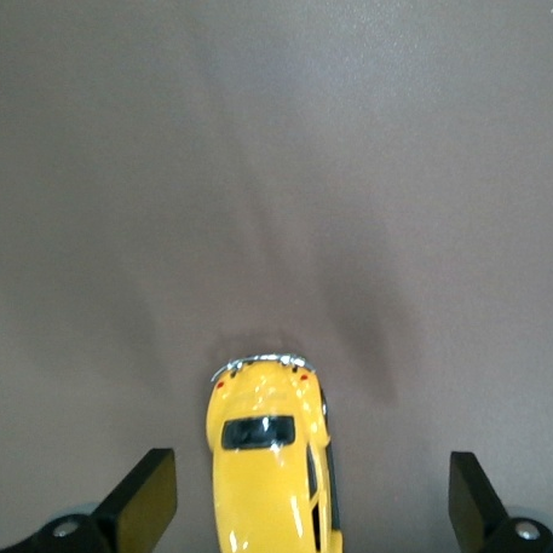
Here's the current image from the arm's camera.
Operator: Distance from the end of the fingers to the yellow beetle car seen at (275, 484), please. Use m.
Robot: 0.016
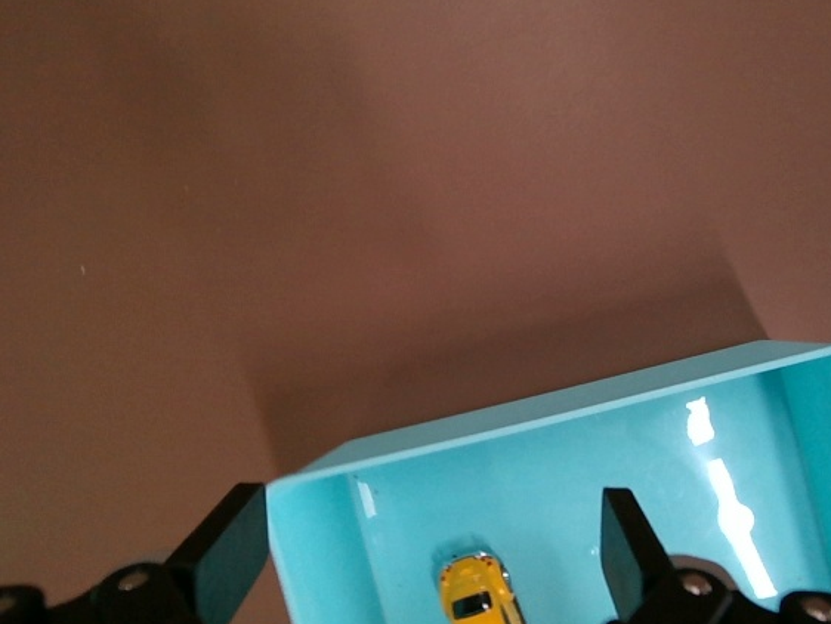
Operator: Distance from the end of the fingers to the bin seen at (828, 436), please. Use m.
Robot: 0.274
